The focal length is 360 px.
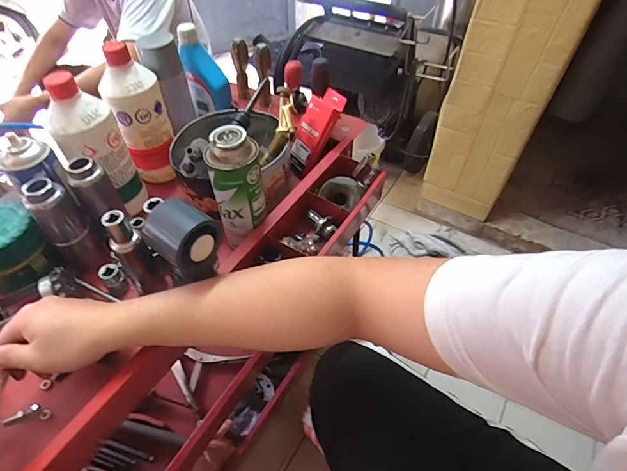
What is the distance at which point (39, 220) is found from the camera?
16.79 inches

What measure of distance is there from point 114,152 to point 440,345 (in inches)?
18.96

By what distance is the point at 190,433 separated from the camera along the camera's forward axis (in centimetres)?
63.9

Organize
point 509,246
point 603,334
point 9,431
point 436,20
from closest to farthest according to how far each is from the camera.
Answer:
point 603,334 < point 9,431 < point 509,246 < point 436,20

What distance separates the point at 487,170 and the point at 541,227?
33.4 centimetres

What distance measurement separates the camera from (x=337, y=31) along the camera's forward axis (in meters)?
1.268

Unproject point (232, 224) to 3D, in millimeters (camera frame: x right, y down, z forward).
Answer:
(-111, -14, 487)

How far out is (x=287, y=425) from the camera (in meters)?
1.029

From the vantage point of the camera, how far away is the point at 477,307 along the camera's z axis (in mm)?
271

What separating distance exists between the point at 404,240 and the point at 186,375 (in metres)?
0.936

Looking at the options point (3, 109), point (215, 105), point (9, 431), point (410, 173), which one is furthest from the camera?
point (410, 173)

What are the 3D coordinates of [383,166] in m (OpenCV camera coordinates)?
(0.321, -0.322, 1.759)

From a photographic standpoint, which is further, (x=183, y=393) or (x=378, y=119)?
(x=378, y=119)

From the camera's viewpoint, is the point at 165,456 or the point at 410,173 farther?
the point at 410,173

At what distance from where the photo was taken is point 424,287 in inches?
12.62

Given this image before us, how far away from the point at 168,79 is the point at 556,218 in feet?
4.928

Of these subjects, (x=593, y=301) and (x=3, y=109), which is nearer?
(x=593, y=301)

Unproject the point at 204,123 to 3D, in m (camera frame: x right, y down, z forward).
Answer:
(-0.189, -0.191, 0.609)

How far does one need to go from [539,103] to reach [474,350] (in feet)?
3.491

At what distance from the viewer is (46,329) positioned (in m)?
0.323

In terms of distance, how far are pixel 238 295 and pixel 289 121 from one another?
334 mm

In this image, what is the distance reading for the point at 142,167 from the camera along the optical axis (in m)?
0.616

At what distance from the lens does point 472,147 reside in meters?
1.256
